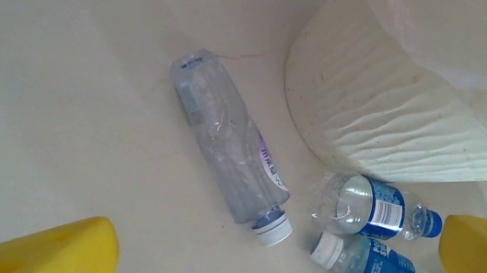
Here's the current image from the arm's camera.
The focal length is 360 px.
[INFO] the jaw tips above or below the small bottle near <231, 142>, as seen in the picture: below
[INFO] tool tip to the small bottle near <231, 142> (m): 0.219
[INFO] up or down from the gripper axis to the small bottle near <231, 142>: down
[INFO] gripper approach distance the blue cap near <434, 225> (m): 0.221
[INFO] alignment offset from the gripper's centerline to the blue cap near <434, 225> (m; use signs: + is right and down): [+0.170, +0.215]
